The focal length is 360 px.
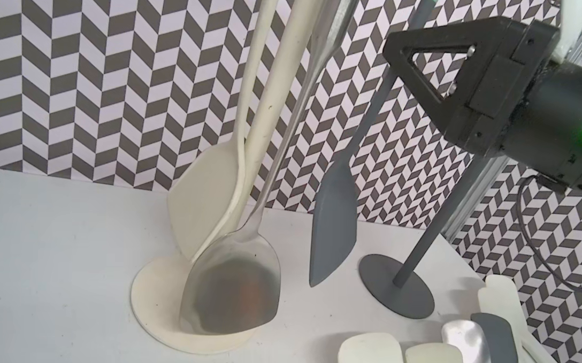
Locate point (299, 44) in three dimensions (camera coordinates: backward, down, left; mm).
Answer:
(-280, -93, -8)

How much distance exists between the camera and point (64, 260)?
38.1cm

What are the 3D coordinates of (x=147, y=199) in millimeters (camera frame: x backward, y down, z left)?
(-522, 29, 203)

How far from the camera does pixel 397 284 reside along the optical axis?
57.2 cm

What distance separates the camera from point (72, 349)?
0.998ft

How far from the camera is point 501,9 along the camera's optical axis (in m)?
0.617

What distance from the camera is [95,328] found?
1.075 ft

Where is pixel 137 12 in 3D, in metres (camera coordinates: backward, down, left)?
(-0.441, -0.177, 0.173)

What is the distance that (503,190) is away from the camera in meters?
0.801

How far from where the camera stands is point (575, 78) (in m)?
0.188

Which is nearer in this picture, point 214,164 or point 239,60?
point 214,164

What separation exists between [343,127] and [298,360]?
1.235 ft

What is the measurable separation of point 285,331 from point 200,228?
0.171m

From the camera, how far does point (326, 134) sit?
0.623 m

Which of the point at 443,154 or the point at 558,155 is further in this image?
the point at 443,154

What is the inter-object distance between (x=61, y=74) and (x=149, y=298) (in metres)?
0.267

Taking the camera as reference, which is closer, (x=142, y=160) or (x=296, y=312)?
(x=296, y=312)

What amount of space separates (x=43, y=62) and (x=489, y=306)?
0.690 m

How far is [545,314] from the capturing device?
67.7 cm

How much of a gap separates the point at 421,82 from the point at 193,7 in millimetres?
322

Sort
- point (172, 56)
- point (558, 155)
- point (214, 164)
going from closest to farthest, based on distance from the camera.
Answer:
point (558, 155) < point (214, 164) < point (172, 56)

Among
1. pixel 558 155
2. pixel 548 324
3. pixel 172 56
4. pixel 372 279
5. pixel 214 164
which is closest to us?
pixel 558 155

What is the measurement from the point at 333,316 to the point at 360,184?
30.0 centimetres
